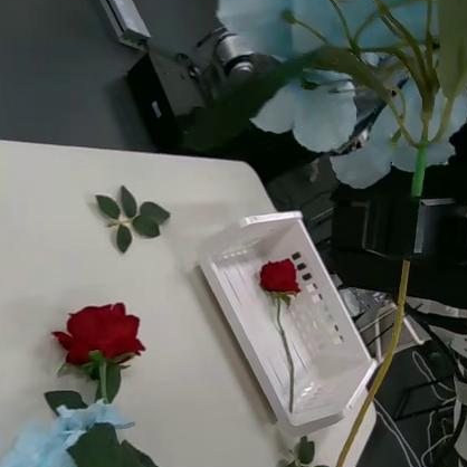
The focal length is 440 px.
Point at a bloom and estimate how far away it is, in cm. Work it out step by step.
Location: (110, 330)
Endpoints: (58, 339), (138, 327)
Apparent size = √((138 - 58)² + (339 - 327)²) = 81 px
True size ≈ 8.5 cm
Depth = focal length × true size / apparent size = 440 × 8.5 / 81 = 46.2 cm
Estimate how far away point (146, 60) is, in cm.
211.8
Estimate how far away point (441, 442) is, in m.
3.382
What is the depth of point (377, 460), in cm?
261.2
